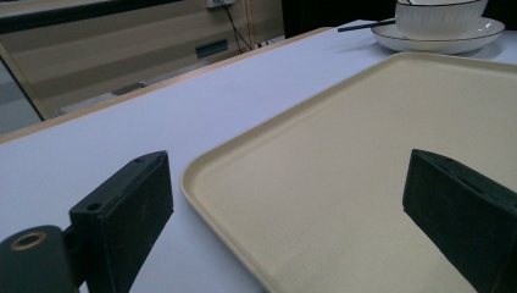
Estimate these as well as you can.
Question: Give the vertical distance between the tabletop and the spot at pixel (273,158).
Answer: 0.0 cm.

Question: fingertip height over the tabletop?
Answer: 7.1 cm.

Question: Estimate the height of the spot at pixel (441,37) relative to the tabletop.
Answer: 2.7 cm.

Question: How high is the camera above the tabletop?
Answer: 14.3 cm.

